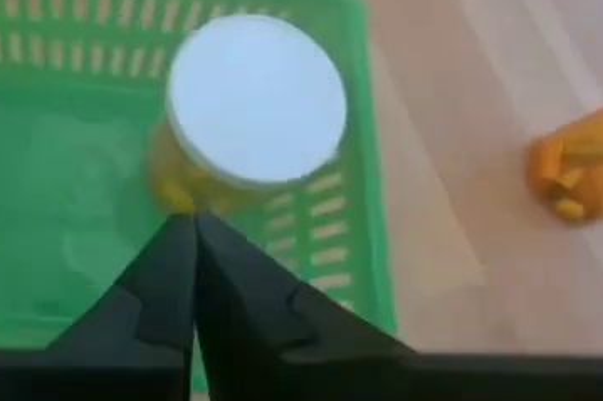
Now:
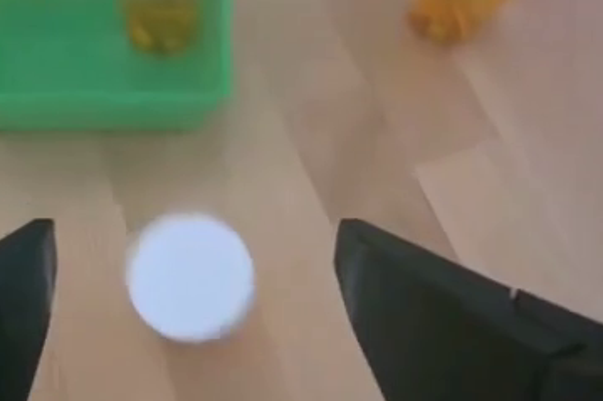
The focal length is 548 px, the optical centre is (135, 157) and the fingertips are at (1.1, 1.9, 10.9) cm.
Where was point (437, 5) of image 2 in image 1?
[572, 172]
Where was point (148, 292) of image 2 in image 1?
out of view
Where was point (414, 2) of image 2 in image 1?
[540, 160]
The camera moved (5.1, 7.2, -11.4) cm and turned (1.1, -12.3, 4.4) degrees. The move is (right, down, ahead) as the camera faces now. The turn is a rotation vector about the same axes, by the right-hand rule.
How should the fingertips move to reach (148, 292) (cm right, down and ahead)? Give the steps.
Match in image 1: out of view, so can't triangulate
Depth ≈ 19.1 cm
Right of the camera = (x - centre x) × depth / focal length = (148 - 135) × 19.1 / 548 = 0.5 cm
Down from the camera = (y - centre y) × depth / focal length = (292 - 157) × 19.1 / 548 = 4.7 cm
From the fingertips = (right, down, depth) - fingertips = (0.5, 4.7, 19.1) - (1.1, 1.9, 10.9) = (-0.6, 2.8, 8.2) cm
Between the fingers? no
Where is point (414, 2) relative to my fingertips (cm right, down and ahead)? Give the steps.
Match in image 1: (540, 160)
Lens distortion: small
Without the rotation = (540, 160) rotated by (-1.1, 12.3, -4.4) degrees = (759, 129)
Parallax in x = 759 - 414 = 345 px
Pixels from centre = 759 - 135 = 624 px
Depth = (focal length × move right - pixels from centre × move ahead) / parallax = (548 × 5.1 - 624 × (-11.4)) / 345 = (2794.8 - (-7113.6)) / 345 = 9908.4 / 345 = 28.7 cm
Right of the camera = (x - centre x) × depth / focal length = (414 - 135) × 28.7 / 548 = 14.6 cm
Down from the camera = (y - centre y) × depth / focal length = (2 - 157) × 28.7 / 548 = -8.1 cm
From the fingertips = (right, down, depth) - fingertips = (14.6, -8.1, 28.7) - (1.1, 1.9, 10.9) = (13.5, -10.0, 17.8) cm
Between the fingers? no
